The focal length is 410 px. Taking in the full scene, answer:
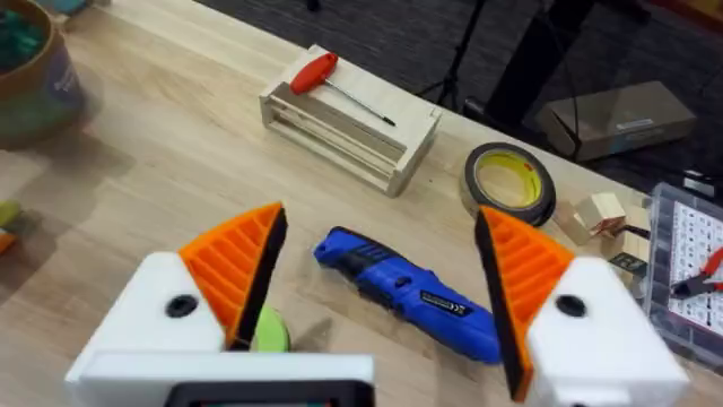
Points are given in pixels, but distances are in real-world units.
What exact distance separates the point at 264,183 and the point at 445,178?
215 millimetres

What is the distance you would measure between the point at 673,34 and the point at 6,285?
9.730 ft

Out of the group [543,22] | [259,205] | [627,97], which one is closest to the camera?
[259,205]

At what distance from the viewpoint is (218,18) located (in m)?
0.60

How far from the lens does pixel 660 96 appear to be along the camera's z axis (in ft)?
5.95

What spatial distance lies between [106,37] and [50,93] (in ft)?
0.56

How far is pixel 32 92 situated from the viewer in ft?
1.31

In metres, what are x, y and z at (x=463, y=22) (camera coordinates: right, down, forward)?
(0.498, -0.900, 2.123)

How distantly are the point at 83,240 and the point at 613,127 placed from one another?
6.031 ft

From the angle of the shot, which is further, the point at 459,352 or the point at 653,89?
the point at 653,89

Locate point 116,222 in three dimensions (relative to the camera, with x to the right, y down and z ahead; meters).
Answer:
(-0.254, 0.026, 0.419)

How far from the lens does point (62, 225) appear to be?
0.41 meters

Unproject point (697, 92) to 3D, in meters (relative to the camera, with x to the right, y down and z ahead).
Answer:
(1.653, -0.524, 2.061)

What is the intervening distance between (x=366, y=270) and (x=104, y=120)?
35.5 cm

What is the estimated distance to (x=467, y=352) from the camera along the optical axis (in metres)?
0.37

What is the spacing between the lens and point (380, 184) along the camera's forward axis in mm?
475

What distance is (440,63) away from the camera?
1.93m

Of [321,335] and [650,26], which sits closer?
[321,335]

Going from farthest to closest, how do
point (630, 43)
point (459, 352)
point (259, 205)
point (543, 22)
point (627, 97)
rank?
point (630, 43)
point (627, 97)
point (543, 22)
point (259, 205)
point (459, 352)

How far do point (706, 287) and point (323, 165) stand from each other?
424 mm

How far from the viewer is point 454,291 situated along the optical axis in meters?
0.43

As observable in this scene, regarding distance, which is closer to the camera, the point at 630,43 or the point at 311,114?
the point at 311,114

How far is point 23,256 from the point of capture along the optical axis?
15.36 inches
